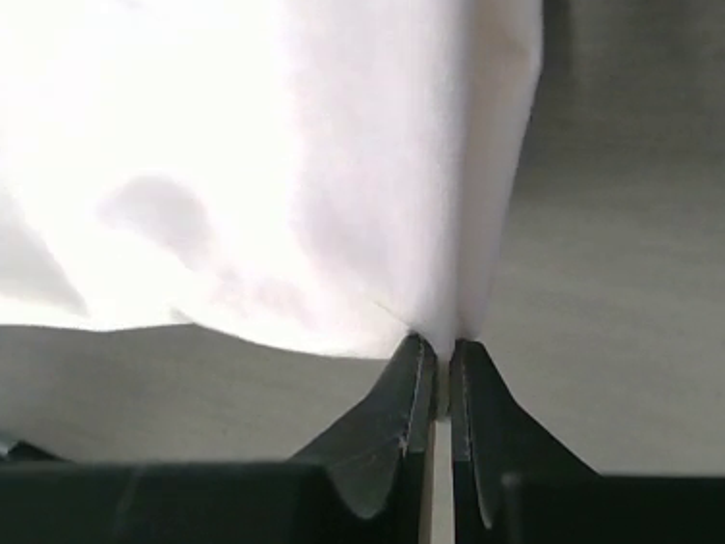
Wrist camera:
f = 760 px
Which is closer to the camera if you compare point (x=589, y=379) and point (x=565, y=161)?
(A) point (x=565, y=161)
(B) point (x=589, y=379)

A

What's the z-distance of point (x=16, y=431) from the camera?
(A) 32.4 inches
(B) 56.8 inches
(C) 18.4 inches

C

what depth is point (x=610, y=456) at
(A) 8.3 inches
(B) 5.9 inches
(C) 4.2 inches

A

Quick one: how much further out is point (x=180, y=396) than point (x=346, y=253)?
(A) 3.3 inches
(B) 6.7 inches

B

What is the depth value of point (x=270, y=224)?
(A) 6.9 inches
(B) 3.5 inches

A

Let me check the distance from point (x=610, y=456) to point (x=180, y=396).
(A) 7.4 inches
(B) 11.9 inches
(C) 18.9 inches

A

